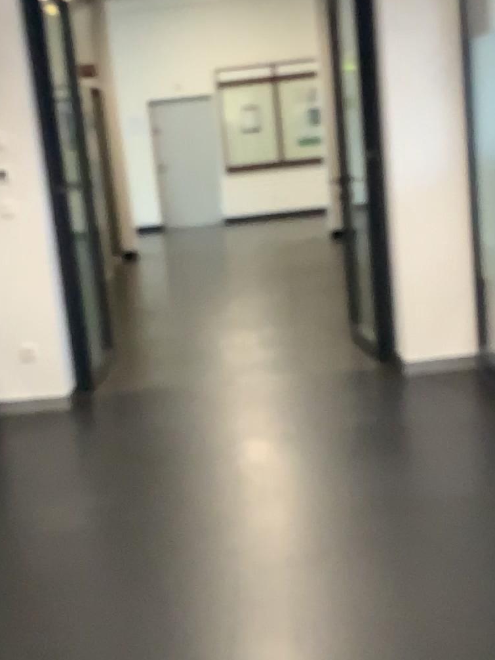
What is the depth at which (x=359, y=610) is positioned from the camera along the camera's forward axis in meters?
3.14

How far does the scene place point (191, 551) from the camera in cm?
371

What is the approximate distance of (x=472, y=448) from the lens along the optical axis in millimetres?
4465

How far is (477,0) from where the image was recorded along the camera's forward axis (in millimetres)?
4913

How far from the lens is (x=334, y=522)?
384 cm

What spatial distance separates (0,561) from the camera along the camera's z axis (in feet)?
12.4
